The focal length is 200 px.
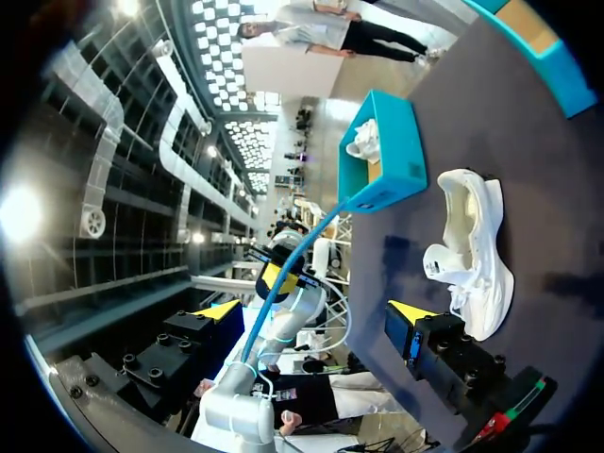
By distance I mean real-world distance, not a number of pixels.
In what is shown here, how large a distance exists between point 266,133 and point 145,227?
5712 millimetres

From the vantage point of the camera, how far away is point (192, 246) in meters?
6.43

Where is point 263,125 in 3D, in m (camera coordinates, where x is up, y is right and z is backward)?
(4.270, -2.074, -7.001)

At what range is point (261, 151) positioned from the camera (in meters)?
7.60

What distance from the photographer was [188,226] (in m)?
6.12

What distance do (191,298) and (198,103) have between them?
705.8cm

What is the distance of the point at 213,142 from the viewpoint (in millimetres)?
6433

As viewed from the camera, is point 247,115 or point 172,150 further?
point 247,115

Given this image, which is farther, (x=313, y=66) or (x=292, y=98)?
(x=292, y=98)

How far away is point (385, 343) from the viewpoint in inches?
22.54

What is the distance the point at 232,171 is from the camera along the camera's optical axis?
7.61m

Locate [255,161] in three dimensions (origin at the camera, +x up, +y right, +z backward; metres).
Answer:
(2.972, -2.539, -7.778)

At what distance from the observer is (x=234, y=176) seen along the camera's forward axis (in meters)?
7.64

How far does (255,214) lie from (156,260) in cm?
461.4

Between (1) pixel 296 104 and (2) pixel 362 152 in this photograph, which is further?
(1) pixel 296 104

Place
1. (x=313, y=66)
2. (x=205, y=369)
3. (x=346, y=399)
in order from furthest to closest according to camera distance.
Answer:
(x=313, y=66) → (x=346, y=399) → (x=205, y=369)

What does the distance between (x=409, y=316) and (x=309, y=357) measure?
4451 millimetres

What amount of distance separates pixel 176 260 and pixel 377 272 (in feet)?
23.09

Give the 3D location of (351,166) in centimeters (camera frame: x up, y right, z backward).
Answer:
(27.8, 15.4, -80.2)

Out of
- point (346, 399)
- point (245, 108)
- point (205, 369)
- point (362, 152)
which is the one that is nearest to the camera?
point (205, 369)

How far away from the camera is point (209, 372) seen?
6.1cm

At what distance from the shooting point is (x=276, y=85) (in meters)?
4.70

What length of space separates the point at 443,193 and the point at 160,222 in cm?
654.4
